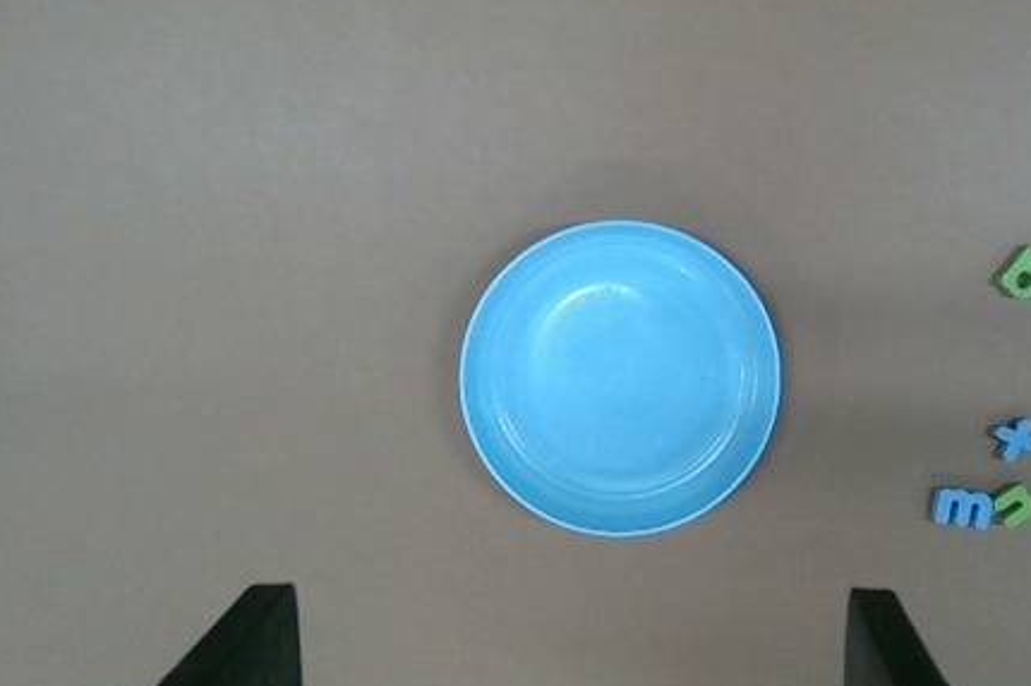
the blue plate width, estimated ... 20 centimetres
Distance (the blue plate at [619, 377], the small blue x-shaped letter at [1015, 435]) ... 26 centimetres
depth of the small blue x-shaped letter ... 61 centimetres
